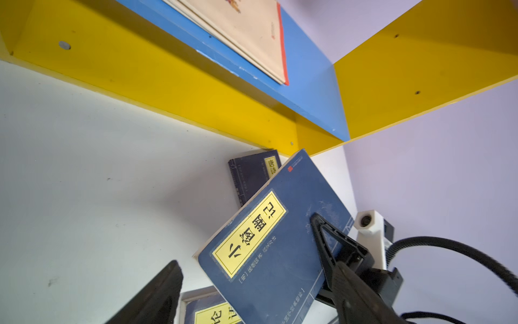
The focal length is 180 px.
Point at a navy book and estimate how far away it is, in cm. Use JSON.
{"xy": [259, 260], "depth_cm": 18.9}
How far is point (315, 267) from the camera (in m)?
0.22
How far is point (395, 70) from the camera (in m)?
0.35
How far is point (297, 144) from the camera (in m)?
0.50
